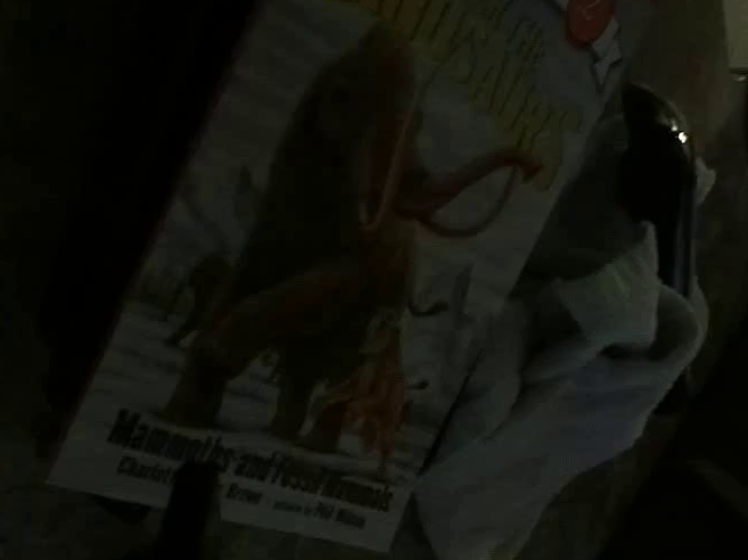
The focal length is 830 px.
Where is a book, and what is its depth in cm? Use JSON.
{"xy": [419, 83], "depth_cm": 24.9}
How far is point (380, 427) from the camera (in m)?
0.296
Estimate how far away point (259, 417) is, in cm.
25.6
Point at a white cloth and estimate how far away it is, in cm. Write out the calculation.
Location: (566, 390)
Edges: (423, 524), (660, 283)
Apparent size = sqrt((660 - 423)^2 + (524 - 283)^2) = 338 px
Actual size: about 16.1 cm
Distance = focal length * actual size / apparent size = 830 * 16.1 / 338 = 39.5 cm
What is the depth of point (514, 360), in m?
0.346
